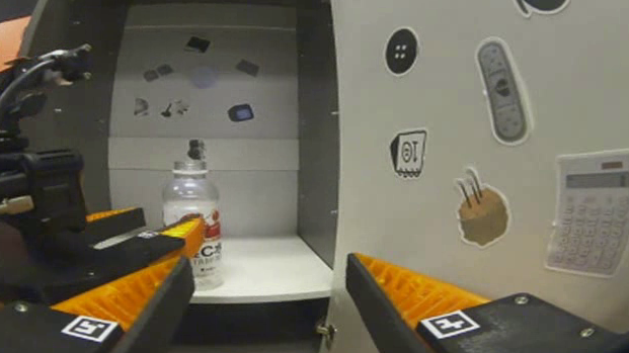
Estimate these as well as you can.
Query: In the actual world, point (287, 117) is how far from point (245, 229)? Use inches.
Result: 11.2in
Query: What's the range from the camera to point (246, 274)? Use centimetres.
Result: 45.9cm
